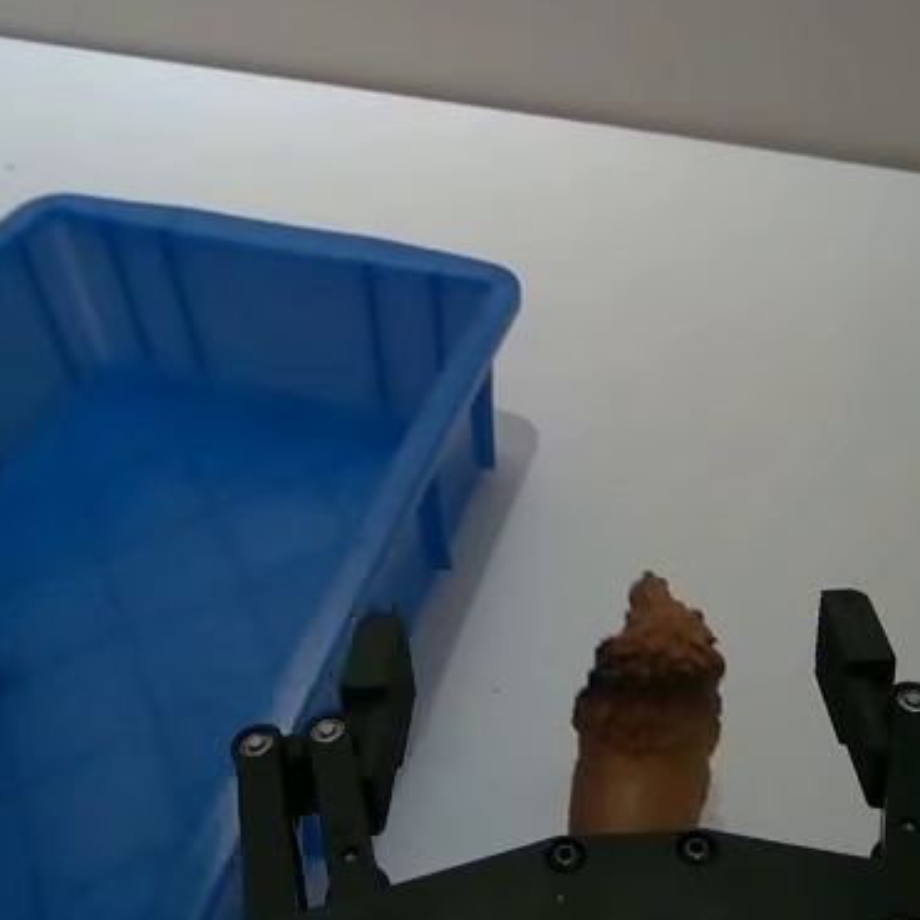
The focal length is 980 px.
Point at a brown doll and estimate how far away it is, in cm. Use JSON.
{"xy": [645, 727], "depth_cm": 21.4}
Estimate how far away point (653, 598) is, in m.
0.228
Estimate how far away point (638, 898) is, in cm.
10.6
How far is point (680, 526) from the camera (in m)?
0.335
